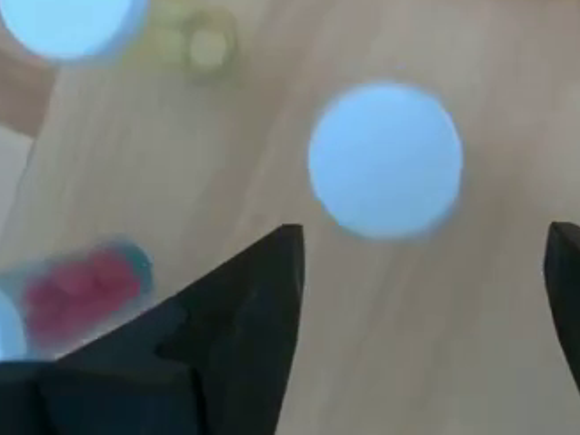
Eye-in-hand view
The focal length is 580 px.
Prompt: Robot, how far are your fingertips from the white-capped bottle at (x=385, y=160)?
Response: about 22 millimetres

